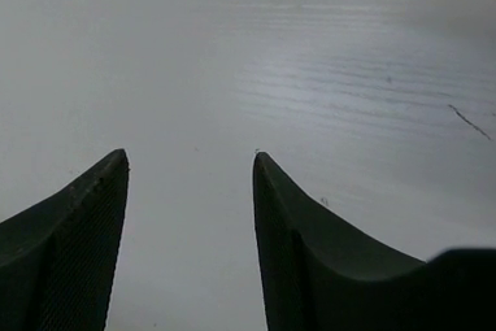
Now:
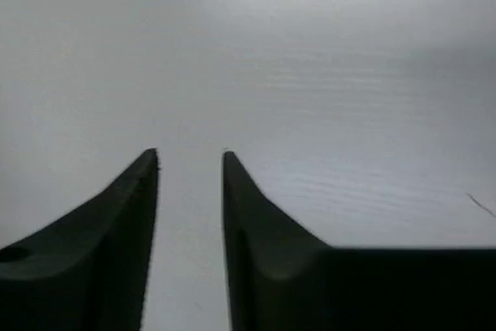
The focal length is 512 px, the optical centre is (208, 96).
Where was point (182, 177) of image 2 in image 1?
[90, 84]
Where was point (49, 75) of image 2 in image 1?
out of view
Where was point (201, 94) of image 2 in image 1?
out of view
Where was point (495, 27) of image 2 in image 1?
out of view
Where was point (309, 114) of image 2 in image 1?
out of view
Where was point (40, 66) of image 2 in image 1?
out of view
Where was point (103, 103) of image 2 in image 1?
out of view
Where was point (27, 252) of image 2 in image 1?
on the gripper
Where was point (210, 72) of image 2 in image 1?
out of view
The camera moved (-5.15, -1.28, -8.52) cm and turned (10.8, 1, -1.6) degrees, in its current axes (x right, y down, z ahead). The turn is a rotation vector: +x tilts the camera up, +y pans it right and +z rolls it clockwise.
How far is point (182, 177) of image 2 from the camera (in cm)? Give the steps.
In image 1: (90, 84)
Lens distortion: small
With the camera's turn undone = (90, 84) rotated by (-10.8, -1, 1.6) degrees = (78, 178)
Disparity in x = 78 − 182 = -104 px
Pixels from centre = 78 − 208 = -130 px
Depth = (focal length × move right − pixels from centre × move ahead) / disparity = (512 × (-5.15) − (-130) × (-8.52)) / (-104) = (-2636.8 − 1107.6) / (-104) = -3744.4 / (-104) = 36.0 cm
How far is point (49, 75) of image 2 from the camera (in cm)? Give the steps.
In image 1: out of view, so can't triangulate
Depth ≈ 41.1 cm
